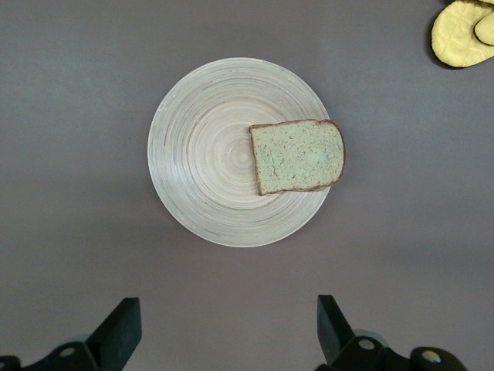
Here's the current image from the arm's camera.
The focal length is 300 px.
Question: What is the camera-relative position of the bread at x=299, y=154, in metres, with the axes x right, y down, z forward?
Answer: 0.078, -0.053, 0.472

Question: Using the camera axes x right, y down, z forward, what are the x, y, z coordinates of the crust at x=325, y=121 in metres?
Answer: 0.115, -0.102, 0.453

